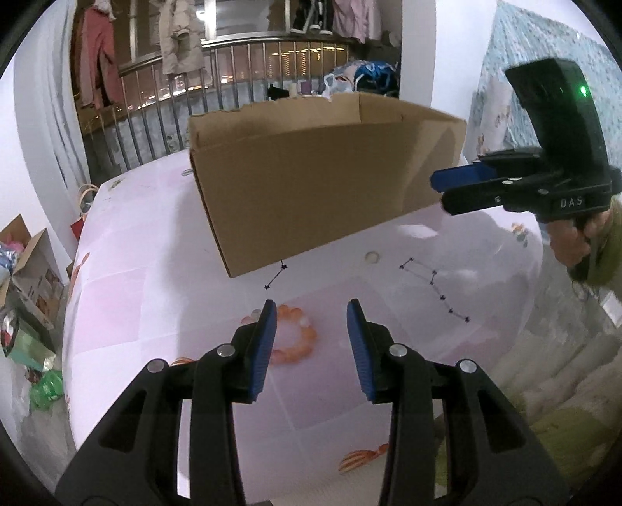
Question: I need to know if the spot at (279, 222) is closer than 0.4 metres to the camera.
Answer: Yes

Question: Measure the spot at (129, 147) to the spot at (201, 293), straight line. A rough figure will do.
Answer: About 2.33 metres

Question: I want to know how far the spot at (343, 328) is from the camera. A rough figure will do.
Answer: About 0.16 metres

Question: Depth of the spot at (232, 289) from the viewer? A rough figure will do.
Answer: About 0.19 metres

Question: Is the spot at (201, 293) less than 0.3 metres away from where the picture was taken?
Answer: Yes

